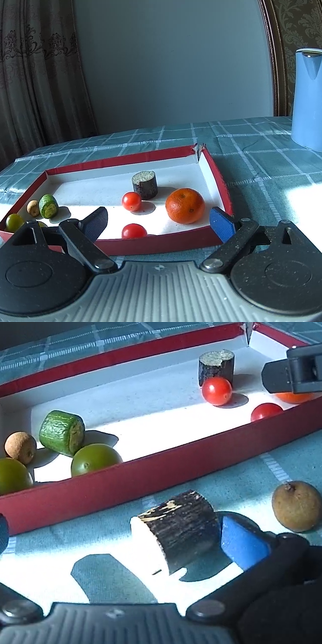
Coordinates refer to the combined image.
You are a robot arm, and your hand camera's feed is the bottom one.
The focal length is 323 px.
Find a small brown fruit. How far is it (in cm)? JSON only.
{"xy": [21, 447], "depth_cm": 24.0}
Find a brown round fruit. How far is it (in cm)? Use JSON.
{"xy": [297, 506], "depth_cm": 14.4}
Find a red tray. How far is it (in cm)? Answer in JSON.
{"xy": [166, 475], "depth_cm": 19.4}
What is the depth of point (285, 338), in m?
0.309
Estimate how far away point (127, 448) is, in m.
0.245
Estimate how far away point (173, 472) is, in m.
0.194
